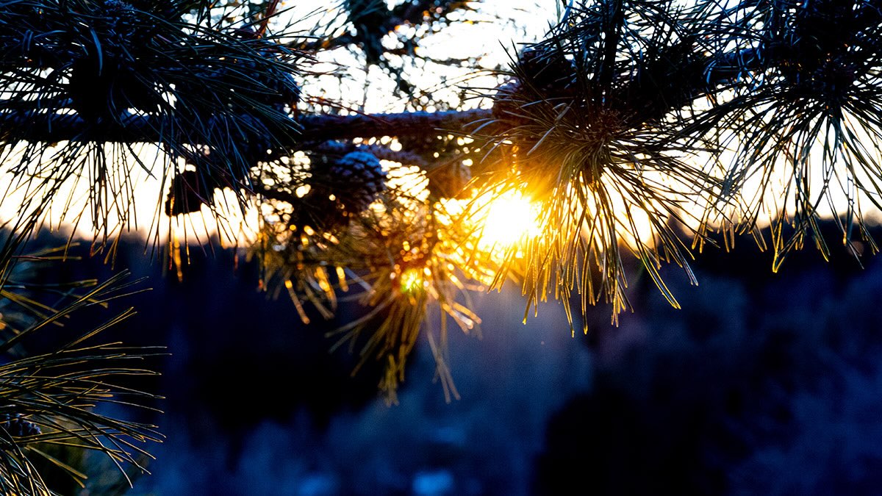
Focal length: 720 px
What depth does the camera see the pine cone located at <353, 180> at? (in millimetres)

601

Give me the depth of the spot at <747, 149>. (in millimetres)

385

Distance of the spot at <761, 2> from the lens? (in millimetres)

379

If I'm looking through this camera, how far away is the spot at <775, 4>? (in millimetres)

370

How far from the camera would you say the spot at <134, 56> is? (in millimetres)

361

